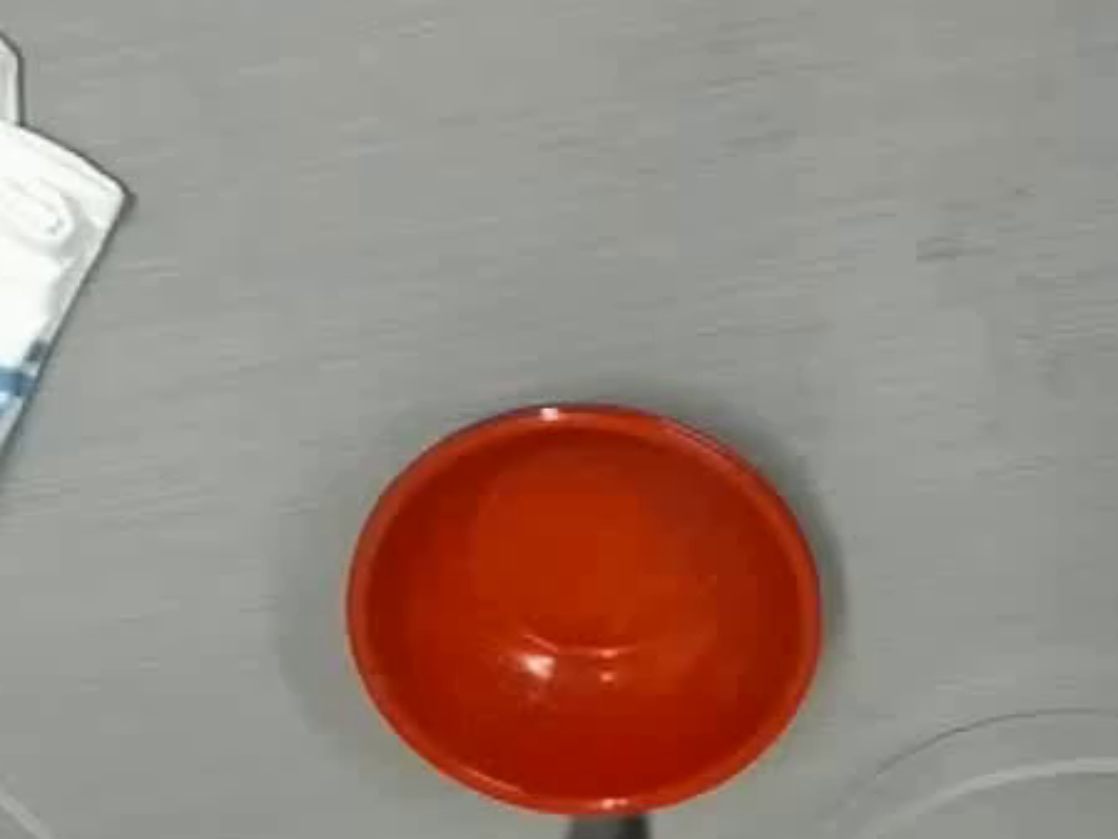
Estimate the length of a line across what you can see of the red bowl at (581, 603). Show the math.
Real size ≈ 16.6 cm
Opposite edges: (347, 609), (820, 609)
Size in pixels = 820 - 347 = 473 px
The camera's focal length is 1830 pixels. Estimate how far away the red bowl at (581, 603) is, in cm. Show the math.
Depth = focal length · real size / size in pixels = 1830 · 16.6 / 473 = 64.2 cm
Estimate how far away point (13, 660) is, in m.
0.702
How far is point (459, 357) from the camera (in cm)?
63.4
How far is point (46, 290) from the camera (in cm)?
61.5
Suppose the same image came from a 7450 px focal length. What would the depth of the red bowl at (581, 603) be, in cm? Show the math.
Depth = focal length · real size / size in pixels = 7450 · 16.6 / 473 = 261.5 cm
